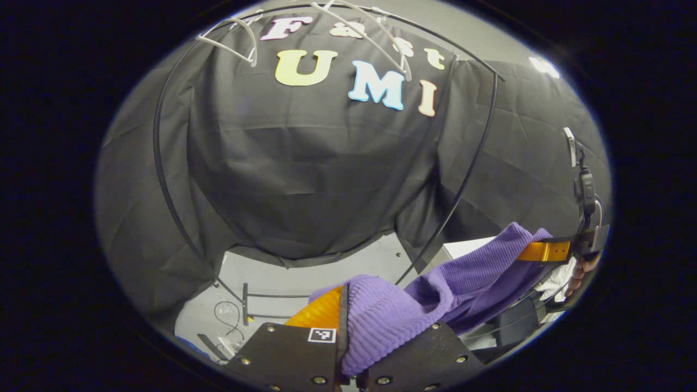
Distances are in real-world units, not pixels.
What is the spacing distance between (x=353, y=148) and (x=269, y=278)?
1.148 meters

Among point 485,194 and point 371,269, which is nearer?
point 485,194

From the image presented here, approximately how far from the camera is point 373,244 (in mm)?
1446

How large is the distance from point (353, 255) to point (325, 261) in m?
0.233

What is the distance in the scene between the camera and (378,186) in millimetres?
1056

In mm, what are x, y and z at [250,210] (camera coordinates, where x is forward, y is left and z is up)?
(936, 588, -77)

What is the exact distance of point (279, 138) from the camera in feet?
2.491

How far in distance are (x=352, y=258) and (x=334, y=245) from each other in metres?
0.196

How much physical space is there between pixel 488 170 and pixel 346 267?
1281mm

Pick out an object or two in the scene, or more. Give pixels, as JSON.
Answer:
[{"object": "white hangers", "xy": [234, 44]}, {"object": "purple garment", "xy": [435, 294]}]

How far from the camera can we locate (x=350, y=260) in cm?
130.5

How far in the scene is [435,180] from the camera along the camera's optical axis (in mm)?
1122

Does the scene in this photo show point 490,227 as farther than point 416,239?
No

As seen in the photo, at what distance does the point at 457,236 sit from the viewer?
3.532ft

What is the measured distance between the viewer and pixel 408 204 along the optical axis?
1230mm

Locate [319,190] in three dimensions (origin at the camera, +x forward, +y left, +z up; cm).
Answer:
(97.1, 15.5, 5.7)

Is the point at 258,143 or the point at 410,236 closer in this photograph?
the point at 258,143

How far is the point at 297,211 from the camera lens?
101.6 cm
